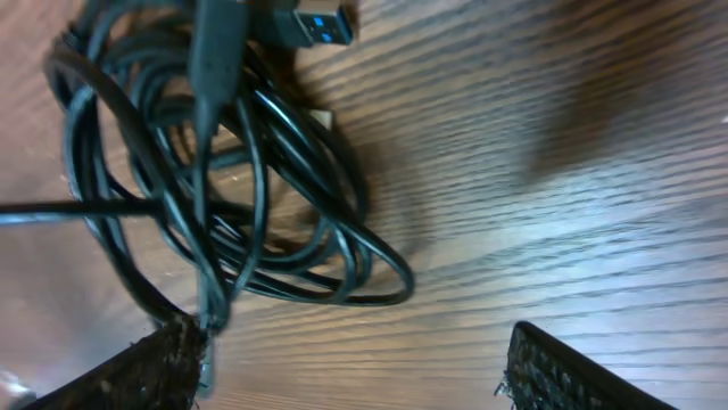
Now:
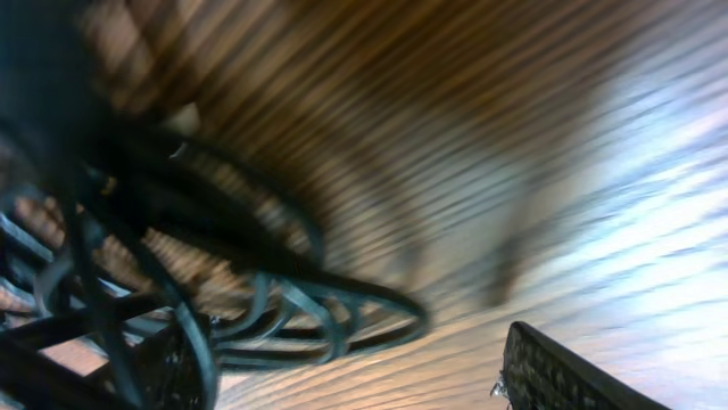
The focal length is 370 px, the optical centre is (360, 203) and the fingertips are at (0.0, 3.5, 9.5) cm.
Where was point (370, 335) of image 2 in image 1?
[366, 293]
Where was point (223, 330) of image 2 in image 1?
[267, 258]
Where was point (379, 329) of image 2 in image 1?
[375, 290]
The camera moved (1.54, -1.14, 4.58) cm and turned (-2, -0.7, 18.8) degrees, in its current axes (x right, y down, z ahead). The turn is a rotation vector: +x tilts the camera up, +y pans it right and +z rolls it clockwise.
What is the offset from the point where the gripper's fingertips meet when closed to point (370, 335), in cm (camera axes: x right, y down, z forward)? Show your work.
Match in image 1: (366, 293)
Lens distortion: small
Without the rotation = (366, 293) rotated by (2, 0.7, -18.8) degrees = (397, 272)
Disparity in y = 272 - 335 = -63 px
Pixels from centre = 272 - 203 = 69 px
Depth = (focal length * move down - pixels from centre * move ahead) / disparity = (370 * (-1.14) - 69 * 4.58) / (-63) = (-421.8 - 316.02) / (-63) = -737.82 / (-63) = 11.7 cm
Right of the camera = (x - centre x) * depth / focal length = (370 - 360) * 11.7 / 370 = 0.3 cm
Down from the camera = (y - centre y) * depth / focal length = (335 - 203) * 11.7 / 370 = 4.2 cm
From the fingertips = (right, down, depth) - fingertips = (0.3, 4.2, 11.7) - (0.0, 3.5, 9.5) = (0.3, 0.7, 2.2) cm
Would the fingertips close on that exact spot? no
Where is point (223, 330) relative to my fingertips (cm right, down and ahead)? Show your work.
Match in image 1: (267, 258)
Lens distortion: small
Without the rotation = (267, 258) rotated by (2, 0.7, -18.8) degrees = (293, 271)
Disparity in x = 293 - 223 = 70 px
Pixels from centre = 293 - 360 = -67 px
Depth = (focal length * move right - pixels from centre * move ahead) / disparity = (370 * 1.54 - (-67) * 4.58) / 70 = (569.8 - (-306.86)) / 70 = 876.66 / 70 = 12.5 cm
Right of the camera = (x - centre x) * depth / focal length = (223 - 360) * 12.5 / 370 = -4.6 cm
Down from the camera = (y - centre y) * depth / focal length = (330 - 203) * 12.5 / 370 = 4.3 cm
From the fingertips = (right, down, depth) - fingertips = (-4.6, 4.3, 12.5) - (0.0, 3.5, 9.5) = (-4.6, 0.8, 3.0) cm
Would the fingertips close on that exact spot? no
